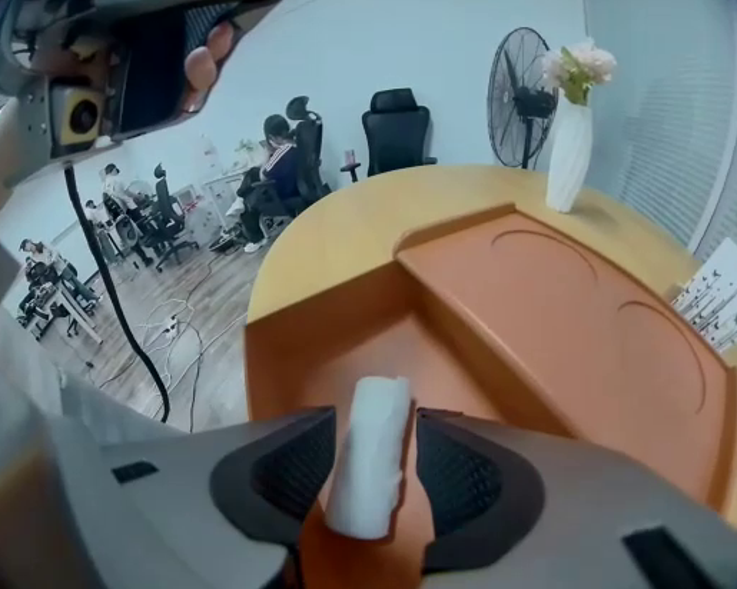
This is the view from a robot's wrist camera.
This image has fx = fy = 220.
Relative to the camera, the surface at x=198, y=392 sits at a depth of 983 mm.
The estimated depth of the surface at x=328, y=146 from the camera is 1852 mm.
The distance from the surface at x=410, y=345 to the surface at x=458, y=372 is 46 mm.
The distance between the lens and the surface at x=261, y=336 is 150 mm.
